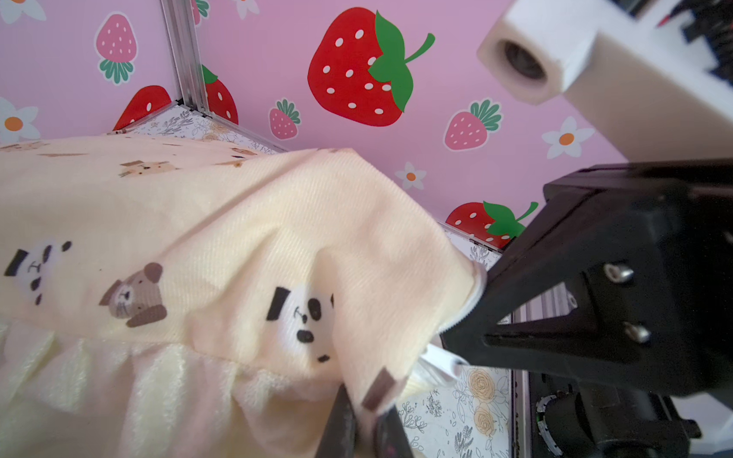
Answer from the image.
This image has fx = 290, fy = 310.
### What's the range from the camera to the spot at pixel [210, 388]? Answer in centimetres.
roughly 10.4 cm

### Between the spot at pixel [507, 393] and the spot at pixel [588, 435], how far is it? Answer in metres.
roughly 0.089 m

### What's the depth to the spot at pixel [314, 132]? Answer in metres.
roughly 0.558 m

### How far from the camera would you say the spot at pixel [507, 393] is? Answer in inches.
roughly 14.9 in

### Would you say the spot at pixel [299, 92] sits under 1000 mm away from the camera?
yes

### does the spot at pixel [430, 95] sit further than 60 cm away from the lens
no

